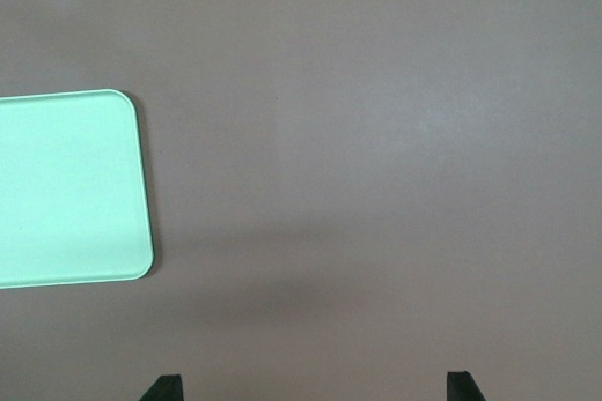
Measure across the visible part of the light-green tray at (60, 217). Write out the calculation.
Real size ≈ 26.8 cm
Opposite edges: (50, 94), (63, 283)
Size in the image = sqrt((63 - 50)^2 + (283 - 94)^2) = 189 px
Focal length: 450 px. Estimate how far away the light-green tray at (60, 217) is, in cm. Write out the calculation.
Depth = focal length * real size / size in the image = 450 * 26.8 / 189 = 63.8 cm
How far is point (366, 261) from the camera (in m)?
0.64
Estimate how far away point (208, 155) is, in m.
0.62
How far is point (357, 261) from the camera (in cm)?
63.8
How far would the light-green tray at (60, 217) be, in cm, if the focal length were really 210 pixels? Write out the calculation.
Depth = focal length * real size / size in the image = 210 * 26.8 / 189 = 29.8 cm
